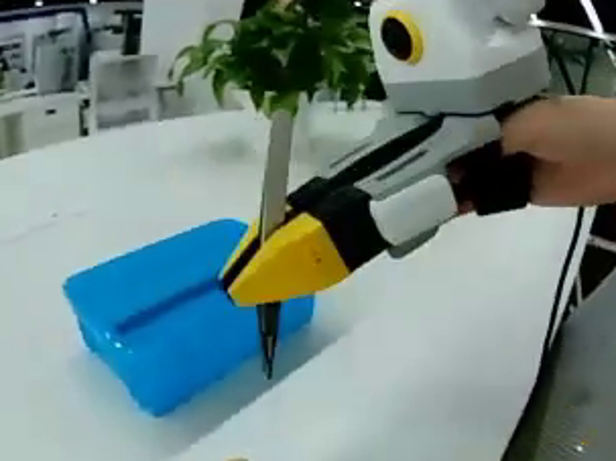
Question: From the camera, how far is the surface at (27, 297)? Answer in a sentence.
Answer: It's about 351 mm away.

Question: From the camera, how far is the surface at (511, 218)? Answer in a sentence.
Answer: It's about 568 mm away.

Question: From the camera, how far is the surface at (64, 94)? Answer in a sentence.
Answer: It's about 2362 mm away.

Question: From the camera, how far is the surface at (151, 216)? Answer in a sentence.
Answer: It's about 536 mm away.

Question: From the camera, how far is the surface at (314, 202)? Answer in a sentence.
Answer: It's about 197 mm away.

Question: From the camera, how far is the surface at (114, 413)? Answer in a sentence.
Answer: It's about 237 mm away.

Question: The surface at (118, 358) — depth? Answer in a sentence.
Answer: The camera is 223 mm from the surface at (118, 358).

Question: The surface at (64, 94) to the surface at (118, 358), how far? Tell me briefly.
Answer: About 2778 mm, straight-line.

